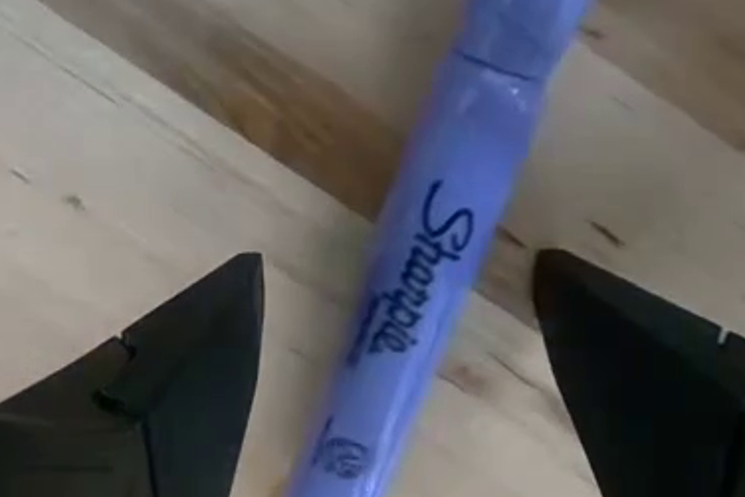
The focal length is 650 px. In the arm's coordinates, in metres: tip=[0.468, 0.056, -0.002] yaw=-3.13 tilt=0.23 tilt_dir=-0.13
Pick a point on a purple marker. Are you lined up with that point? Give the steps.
Purple marker: at (446, 214)
Where the gripper would land: (410, 277)
Gap right in the picture ≈ 0.007 m
Gap up in the picture ≈ 0.017 m
Picture right, in the arm's axes = (cos(yaw), sin(yaw)) = (cos(-3.13), sin(-3.13)) = (-1.000, -0.012)
Picture up, in the arm's axes = (-sin(yaw), cos(yaw)) = (0.012, -1.000)
Move = gap right × picture right + gap up × picture up = 0.007 × (-1.000, -0.012) + 0.017 × (0.012, -1.000) = (-0.007, -0.017) m
New position = tip + move = (0.468, 0.056) + (-0.007, -0.017) = (0.461, 0.039) m
Distance to move = √((-0.007)² + (-0.017)²) = 0.018 m
Lined up (within 0.02 m)? 0.018 < 0.02, so yes
